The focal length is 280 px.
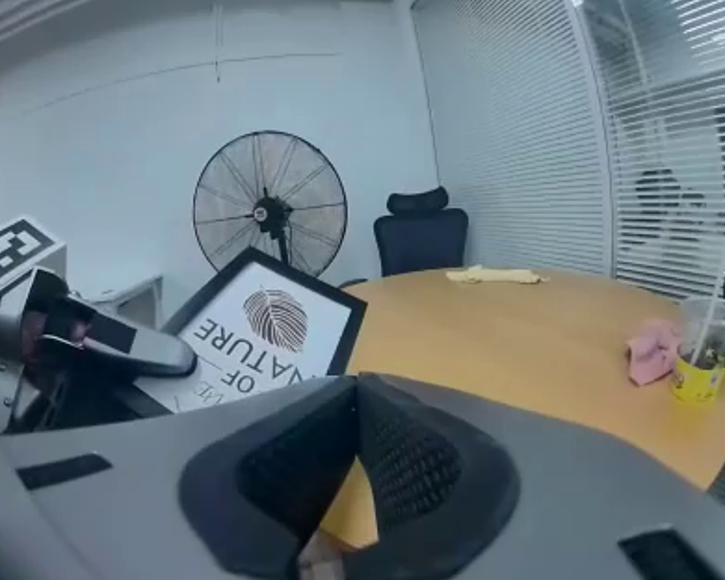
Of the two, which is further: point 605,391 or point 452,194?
point 452,194

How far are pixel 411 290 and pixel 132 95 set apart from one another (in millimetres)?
2241

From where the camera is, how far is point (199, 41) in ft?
4.327

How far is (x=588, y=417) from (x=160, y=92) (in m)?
2.480

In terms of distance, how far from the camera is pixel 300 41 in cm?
145.5

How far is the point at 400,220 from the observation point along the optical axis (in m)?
1.537

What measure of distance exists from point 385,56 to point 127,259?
2.338 meters

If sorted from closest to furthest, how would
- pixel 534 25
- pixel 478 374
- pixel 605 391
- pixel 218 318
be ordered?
pixel 218 318
pixel 605 391
pixel 478 374
pixel 534 25

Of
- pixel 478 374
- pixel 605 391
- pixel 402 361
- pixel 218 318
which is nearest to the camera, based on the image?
pixel 218 318

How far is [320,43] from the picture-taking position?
148.0 cm

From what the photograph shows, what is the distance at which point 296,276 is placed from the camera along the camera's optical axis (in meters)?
0.294

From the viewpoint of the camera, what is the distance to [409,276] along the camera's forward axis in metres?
1.056

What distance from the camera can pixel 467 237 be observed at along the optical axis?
151.3 cm

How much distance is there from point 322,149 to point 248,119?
1.782 ft

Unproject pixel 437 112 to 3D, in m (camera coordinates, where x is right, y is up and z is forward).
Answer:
(0.470, 1.069, 1.461)

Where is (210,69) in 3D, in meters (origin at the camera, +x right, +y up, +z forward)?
(-1.056, 1.448, 1.399)

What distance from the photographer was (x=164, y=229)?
5.333 feet

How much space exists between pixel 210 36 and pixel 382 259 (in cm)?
197.7

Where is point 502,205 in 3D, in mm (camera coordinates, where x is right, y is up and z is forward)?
(654, 373, 1178)

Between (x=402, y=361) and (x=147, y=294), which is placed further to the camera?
(x=147, y=294)

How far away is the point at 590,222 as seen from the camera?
776 mm

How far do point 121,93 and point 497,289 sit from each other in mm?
2548

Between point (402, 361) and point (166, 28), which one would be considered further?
point (166, 28)
